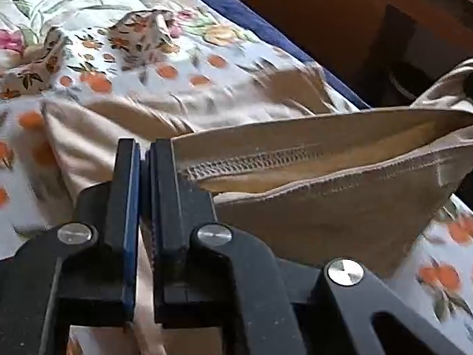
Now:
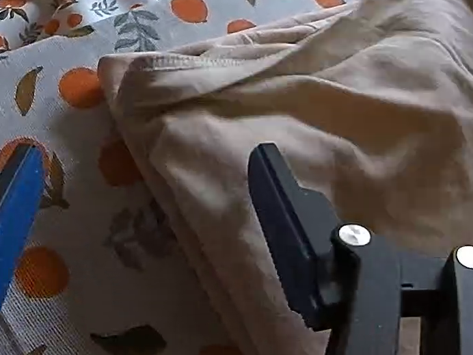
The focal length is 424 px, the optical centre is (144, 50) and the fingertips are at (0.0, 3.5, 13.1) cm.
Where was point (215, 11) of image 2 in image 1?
[118, 87]
